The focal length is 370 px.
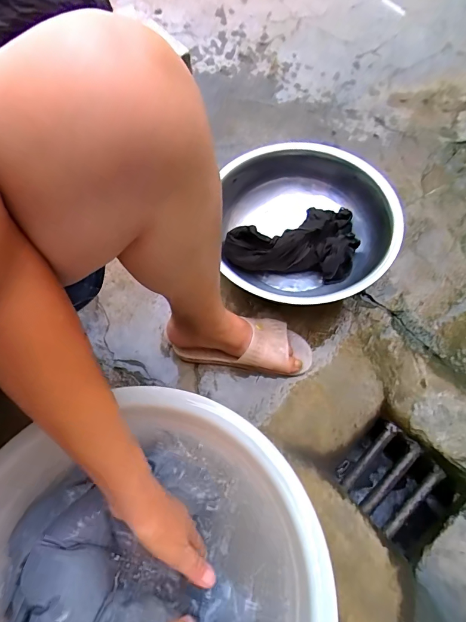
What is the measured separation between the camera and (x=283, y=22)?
1.040 m

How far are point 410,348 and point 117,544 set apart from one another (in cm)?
57.2

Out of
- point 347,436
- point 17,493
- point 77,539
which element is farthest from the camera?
point 347,436

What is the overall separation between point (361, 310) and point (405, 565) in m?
0.414

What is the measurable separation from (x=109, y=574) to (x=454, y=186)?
933 millimetres

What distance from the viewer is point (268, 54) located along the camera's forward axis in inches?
39.67

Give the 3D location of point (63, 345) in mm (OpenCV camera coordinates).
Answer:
(-133, 27, 291)

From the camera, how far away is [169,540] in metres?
0.342

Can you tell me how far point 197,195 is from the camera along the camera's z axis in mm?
264

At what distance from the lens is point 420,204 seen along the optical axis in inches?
31.94

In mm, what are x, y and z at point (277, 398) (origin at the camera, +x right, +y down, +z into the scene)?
(75, 147, 625)

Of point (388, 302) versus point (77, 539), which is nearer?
point (77, 539)

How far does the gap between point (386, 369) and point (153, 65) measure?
62.3 cm

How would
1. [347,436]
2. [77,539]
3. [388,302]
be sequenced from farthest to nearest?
1. [388,302]
2. [347,436]
3. [77,539]

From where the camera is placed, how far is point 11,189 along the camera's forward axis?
0.770 feet

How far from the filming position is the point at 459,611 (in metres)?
0.509

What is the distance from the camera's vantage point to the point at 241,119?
34.98 inches

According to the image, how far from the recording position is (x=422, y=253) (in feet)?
2.535

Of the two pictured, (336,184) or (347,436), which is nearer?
(347,436)

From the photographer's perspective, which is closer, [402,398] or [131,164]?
[131,164]

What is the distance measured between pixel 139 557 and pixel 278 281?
50.8cm

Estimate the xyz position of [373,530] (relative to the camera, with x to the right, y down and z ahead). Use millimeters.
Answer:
(218, 339, 573)

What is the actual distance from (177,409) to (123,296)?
36.1 centimetres
